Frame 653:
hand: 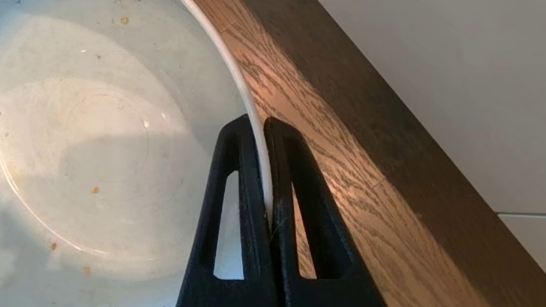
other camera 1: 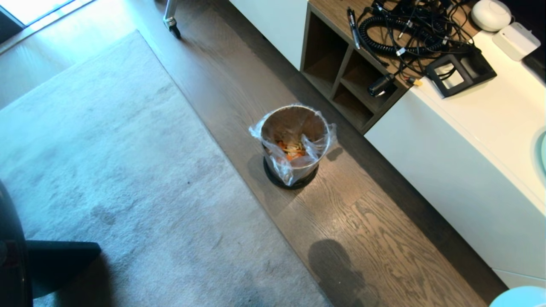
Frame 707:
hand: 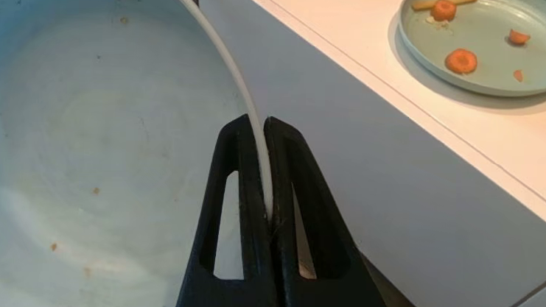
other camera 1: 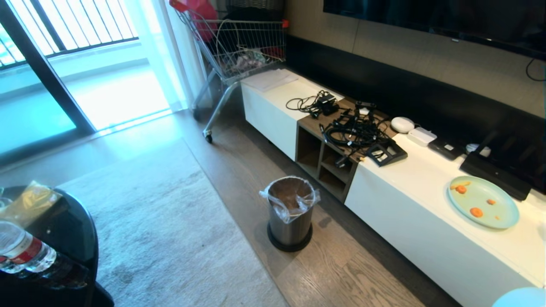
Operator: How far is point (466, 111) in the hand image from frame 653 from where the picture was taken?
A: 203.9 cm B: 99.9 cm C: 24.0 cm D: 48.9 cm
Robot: D
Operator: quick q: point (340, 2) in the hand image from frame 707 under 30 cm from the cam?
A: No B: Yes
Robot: A
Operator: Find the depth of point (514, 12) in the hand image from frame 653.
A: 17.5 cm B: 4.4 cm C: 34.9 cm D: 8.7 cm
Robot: C
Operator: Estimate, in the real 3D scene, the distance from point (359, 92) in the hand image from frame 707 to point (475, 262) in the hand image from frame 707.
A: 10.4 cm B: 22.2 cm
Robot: B
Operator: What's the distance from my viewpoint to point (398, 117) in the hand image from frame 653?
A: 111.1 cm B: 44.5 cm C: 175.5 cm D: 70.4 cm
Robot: D
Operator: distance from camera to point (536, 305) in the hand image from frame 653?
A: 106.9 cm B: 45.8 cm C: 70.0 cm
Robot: C
